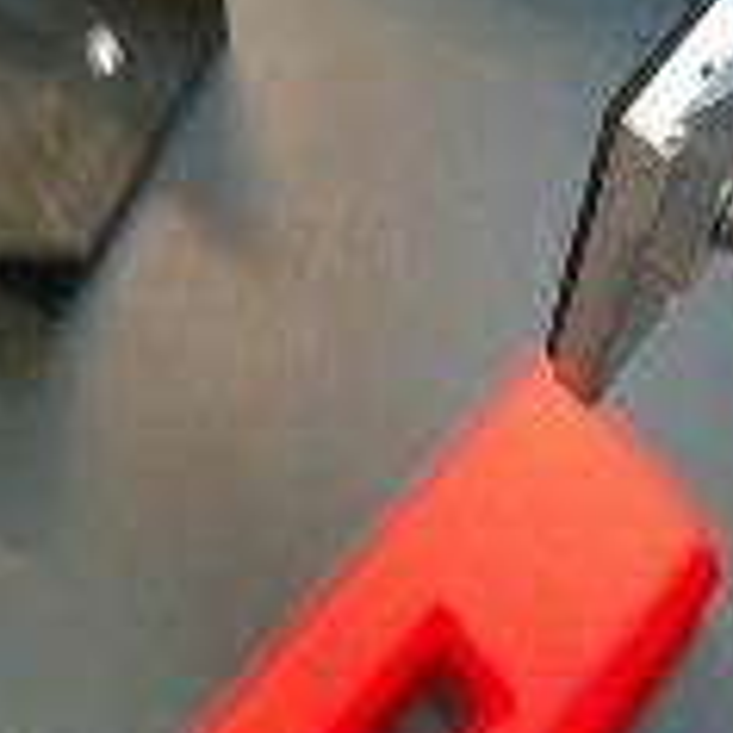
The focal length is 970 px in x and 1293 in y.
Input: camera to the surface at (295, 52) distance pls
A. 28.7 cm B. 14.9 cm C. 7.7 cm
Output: A
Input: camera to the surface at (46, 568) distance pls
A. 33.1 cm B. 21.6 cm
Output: B
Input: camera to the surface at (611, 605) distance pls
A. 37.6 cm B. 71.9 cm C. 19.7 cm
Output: C
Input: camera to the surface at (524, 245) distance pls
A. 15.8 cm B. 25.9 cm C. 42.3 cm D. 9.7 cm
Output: B
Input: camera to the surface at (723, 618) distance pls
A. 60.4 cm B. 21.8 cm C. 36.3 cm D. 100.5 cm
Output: B
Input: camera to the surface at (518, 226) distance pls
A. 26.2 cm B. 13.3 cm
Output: A
